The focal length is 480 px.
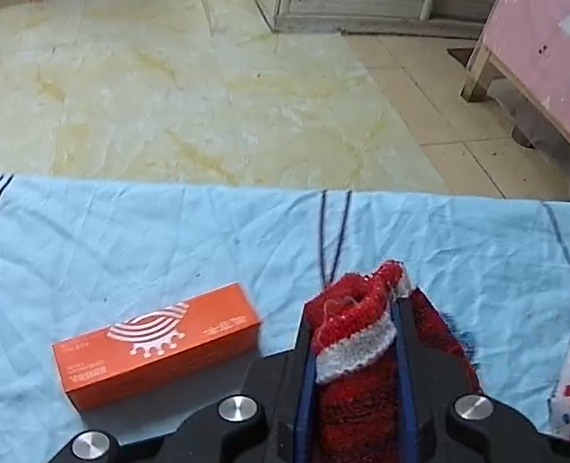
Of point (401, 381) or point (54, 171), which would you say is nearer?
point (401, 381)

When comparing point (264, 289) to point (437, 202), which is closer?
point (264, 289)

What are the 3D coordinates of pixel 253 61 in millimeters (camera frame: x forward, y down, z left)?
(1778, -657, 136)

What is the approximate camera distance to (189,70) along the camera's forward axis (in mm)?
1692

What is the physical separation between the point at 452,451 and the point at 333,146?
1.460 metres

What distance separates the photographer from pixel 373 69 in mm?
1841

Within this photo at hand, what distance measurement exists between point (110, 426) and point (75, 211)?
126 millimetres

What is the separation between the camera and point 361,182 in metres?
1.403

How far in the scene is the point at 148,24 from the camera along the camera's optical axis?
1.896 metres

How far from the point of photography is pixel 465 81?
6.181 ft

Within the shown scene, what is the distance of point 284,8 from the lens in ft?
6.153

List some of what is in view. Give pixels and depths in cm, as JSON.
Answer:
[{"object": "red knitted sock", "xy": [364, 449], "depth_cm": 8.8}, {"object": "whitish cuff", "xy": [357, 352], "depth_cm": 9.1}, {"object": "orange box", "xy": [157, 344], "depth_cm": 19.0}]

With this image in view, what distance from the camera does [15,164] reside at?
4.244ft

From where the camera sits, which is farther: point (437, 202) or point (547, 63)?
point (547, 63)

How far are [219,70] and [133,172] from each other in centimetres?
61.0

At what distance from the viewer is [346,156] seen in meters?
1.473

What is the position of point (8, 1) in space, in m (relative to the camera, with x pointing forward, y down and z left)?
(1.956, -1.128, 1.479)

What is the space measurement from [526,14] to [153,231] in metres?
1.606
